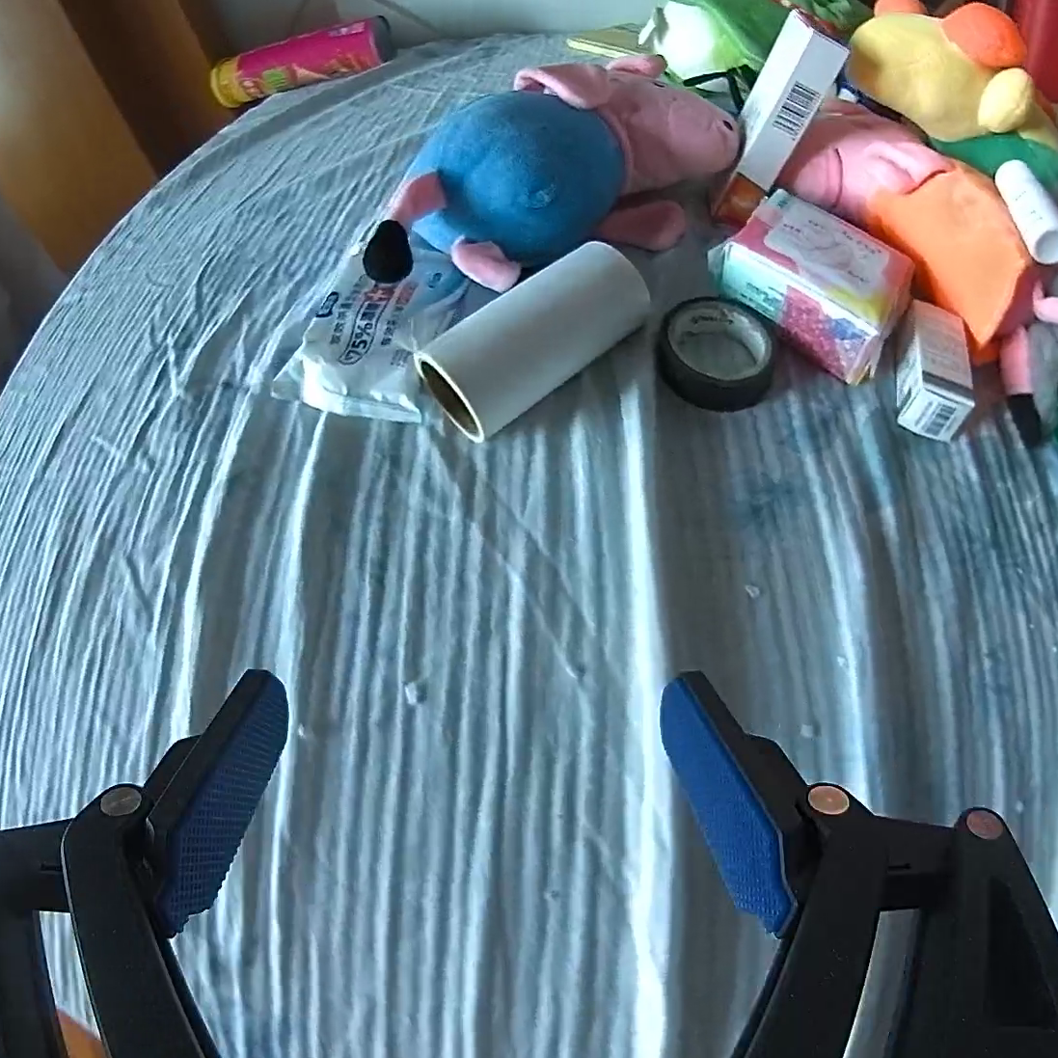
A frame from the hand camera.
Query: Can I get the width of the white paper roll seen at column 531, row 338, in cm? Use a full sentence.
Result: The true width of the white paper roll seen at column 531, row 338 is 4.5 centimeters.
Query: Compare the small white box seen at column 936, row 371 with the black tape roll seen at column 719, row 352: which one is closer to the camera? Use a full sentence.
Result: Weighing the small white box seen at column 936, row 371 against the black tape roll seen at column 719, row 352 for camera distance, the nearer is the small white box.
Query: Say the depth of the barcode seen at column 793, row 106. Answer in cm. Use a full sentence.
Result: The camera sees the barcode seen at column 793, row 106 at a depth of 21.1 centimeters.
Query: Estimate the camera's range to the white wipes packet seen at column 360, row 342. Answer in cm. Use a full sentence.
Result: The estimated depth of the white wipes packet seen at column 360, row 342 from the camera is 26.0 centimeters.
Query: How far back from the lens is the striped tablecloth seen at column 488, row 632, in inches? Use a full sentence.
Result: The distance between the lens and the striped tablecloth seen at column 488, row 632 is 8.4 inches.
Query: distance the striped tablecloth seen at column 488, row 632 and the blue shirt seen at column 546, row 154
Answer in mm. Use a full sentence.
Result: In the real scene, the striped tablecloth seen at column 488, row 632 and the blue shirt seen at column 546, row 154 are separated by 208 millimeters, point to point.
